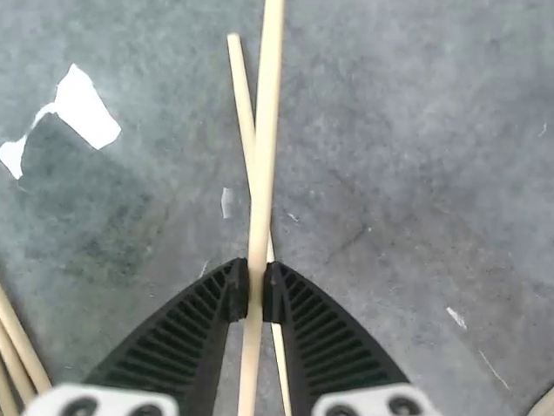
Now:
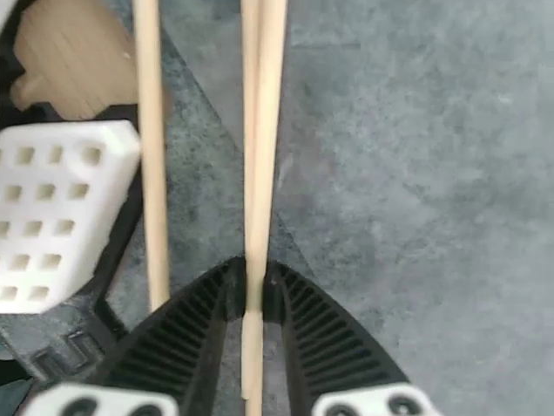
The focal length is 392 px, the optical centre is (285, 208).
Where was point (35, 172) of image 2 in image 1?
out of view
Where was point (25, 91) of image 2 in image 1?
out of view
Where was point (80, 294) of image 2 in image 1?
out of view
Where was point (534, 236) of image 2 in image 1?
out of view
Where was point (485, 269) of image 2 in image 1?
out of view
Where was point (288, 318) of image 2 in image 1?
on the gripper
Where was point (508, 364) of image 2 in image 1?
out of view
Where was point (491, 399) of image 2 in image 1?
out of view
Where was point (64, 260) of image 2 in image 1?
out of view
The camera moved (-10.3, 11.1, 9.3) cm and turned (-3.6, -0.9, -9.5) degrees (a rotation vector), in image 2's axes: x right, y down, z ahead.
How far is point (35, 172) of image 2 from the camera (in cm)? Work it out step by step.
Match in image 1: out of view, so can't triangulate
Depth ≈ 9.8 cm
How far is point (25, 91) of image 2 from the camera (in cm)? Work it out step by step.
Match in image 1: out of view, so can't triangulate
Depth ≈ 10.7 cm
